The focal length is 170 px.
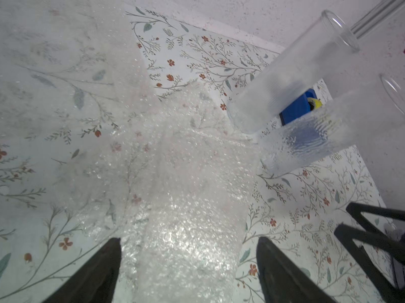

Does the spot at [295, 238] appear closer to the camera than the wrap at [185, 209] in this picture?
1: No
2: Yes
1
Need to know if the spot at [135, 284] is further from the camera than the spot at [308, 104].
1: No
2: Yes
1
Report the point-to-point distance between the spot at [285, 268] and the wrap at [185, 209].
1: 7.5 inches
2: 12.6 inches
1
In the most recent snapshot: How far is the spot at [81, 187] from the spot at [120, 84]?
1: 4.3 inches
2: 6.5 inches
2
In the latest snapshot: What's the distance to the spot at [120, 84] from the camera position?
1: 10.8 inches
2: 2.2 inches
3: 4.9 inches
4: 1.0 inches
1
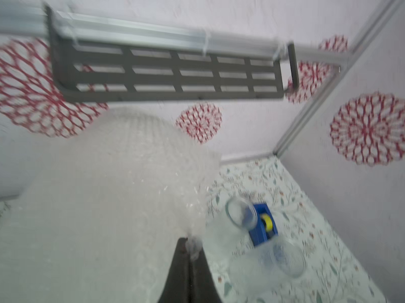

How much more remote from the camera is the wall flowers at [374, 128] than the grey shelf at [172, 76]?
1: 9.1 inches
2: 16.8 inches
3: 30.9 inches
1
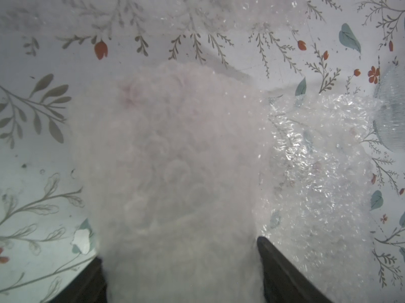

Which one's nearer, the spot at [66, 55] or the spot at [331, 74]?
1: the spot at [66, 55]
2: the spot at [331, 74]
1
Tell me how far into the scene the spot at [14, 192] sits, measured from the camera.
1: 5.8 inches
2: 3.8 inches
2
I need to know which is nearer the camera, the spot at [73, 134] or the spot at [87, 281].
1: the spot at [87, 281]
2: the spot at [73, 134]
1
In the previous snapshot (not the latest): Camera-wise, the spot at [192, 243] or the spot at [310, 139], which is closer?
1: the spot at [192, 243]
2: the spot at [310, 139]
1
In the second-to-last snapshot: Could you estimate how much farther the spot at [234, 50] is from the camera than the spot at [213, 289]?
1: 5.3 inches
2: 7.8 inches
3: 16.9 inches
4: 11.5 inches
4
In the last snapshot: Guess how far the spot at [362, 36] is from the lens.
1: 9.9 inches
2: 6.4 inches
2
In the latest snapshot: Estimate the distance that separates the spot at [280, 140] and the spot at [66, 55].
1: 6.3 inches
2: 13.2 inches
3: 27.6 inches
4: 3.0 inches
1
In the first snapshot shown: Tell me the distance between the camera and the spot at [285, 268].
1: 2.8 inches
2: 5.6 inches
1
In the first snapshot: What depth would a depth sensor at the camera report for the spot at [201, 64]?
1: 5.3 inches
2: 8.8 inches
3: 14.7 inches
3
